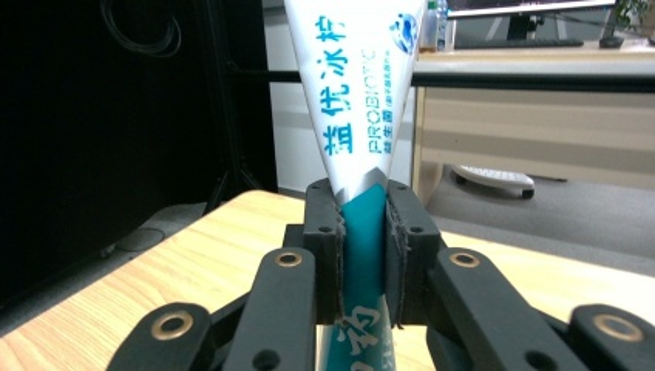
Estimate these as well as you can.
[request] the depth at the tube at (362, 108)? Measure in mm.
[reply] 79
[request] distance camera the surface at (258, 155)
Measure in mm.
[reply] 1423
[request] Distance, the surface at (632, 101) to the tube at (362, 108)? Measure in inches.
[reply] 52.4
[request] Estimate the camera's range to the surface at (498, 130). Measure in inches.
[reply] 48.0
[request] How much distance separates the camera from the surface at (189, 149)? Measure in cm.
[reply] 137.0
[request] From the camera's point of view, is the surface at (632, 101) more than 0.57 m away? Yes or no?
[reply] yes
